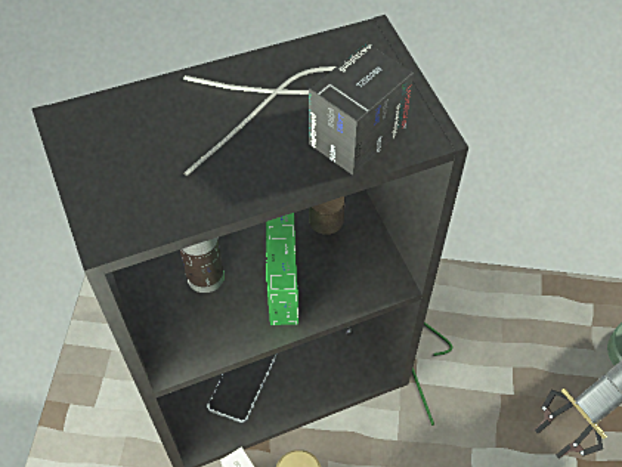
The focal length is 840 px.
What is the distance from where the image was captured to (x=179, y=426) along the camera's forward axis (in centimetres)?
132.4

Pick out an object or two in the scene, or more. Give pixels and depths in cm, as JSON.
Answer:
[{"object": "box", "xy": [359, 107], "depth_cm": 78.2}, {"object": "cylinder", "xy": [327, 216], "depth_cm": 112.5}]

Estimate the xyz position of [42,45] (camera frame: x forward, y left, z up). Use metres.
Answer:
(2.721, 0.837, 0.586)

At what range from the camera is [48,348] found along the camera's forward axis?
2143 millimetres

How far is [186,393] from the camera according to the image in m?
1.354

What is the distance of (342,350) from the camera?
1.395 metres

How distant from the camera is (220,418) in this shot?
1330 mm

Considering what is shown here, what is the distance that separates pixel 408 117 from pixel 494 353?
654mm

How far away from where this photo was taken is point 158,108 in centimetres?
88.6

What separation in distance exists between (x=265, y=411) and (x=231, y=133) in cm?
61.1

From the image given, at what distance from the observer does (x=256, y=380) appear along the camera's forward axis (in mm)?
1357

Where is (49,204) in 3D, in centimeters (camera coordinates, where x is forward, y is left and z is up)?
(238.5, 72.2, 7.8)

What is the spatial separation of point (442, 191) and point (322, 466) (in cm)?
57.3

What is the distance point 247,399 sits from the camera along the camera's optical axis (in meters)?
1.339
